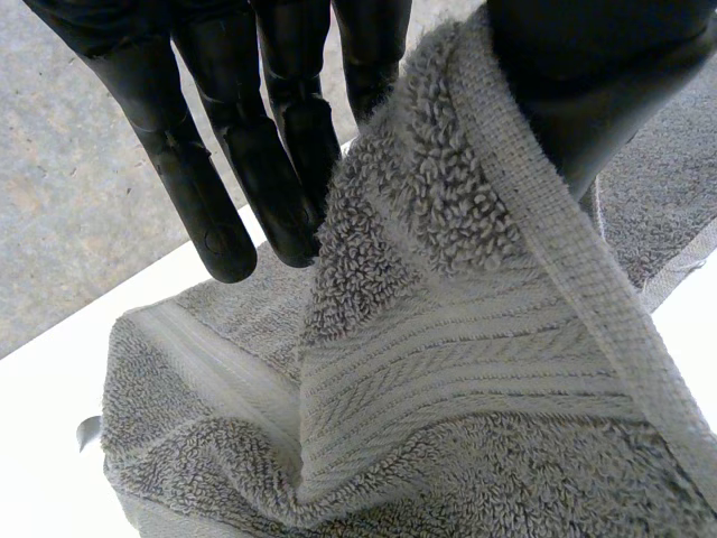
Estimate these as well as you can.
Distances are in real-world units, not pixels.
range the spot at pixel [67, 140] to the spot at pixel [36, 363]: 27 cm
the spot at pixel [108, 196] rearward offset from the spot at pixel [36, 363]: 9 cm
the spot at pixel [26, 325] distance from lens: 56 cm
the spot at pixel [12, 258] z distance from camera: 54 cm
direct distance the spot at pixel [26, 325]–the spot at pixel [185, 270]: 22 cm
